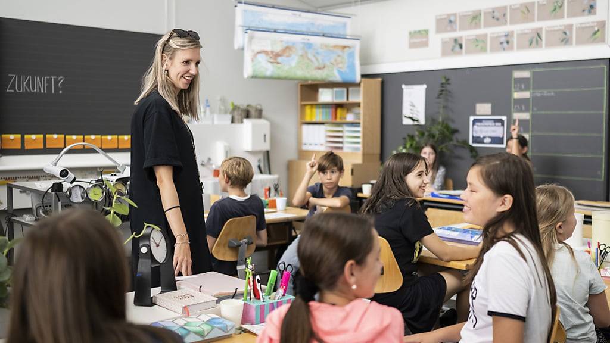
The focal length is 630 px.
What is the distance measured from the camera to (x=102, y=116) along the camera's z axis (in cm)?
629

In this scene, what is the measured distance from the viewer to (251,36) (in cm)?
654

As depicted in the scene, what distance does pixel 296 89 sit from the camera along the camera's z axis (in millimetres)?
8180

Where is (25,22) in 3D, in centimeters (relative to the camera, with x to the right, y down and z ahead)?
(-255, -136, 571)

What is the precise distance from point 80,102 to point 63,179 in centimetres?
219

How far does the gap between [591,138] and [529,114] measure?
664 millimetres

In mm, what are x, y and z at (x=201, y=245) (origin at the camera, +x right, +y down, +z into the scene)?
(-411, 291, 2477)

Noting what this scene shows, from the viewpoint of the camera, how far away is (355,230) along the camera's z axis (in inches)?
52.9

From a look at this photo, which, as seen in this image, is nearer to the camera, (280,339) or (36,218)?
(280,339)

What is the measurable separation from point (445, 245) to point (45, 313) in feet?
7.81

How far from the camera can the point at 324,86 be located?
7988 mm

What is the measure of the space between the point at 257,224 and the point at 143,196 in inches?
70.8

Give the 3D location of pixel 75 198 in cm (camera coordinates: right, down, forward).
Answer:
(-145, 17, 397)

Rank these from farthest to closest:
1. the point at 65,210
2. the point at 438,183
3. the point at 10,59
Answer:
the point at 438,183 > the point at 10,59 > the point at 65,210

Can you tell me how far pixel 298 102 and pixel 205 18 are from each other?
5.51 feet

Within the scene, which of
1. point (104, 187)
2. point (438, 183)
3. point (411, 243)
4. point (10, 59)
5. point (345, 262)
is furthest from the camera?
point (438, 183)

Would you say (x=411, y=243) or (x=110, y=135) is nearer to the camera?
(x=411, y=243)

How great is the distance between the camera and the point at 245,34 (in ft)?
21.5

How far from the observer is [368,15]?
7871mm

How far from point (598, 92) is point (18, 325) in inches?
237

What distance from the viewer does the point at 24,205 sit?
18.5 ft

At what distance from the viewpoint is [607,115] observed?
19.5 ft

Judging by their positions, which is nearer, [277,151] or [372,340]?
[372,340]
